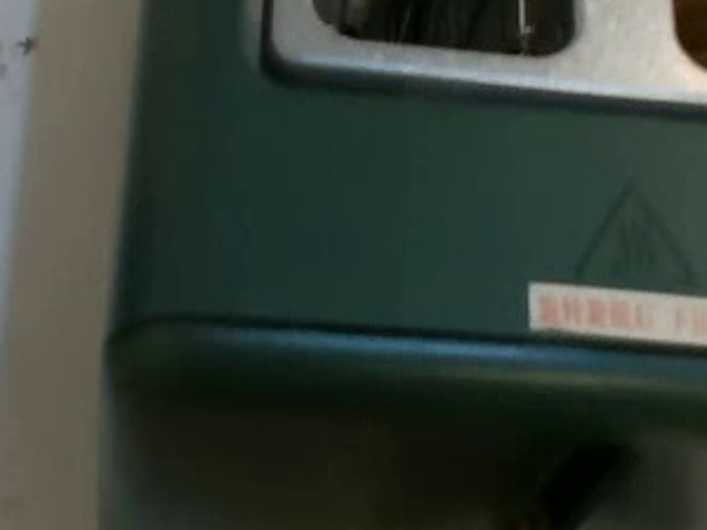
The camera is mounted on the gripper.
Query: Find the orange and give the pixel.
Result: Not in view
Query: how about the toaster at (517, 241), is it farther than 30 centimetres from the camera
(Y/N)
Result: N
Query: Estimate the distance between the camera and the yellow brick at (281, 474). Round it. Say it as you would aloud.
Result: Not in view
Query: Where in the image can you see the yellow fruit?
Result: No yellow fruit visible
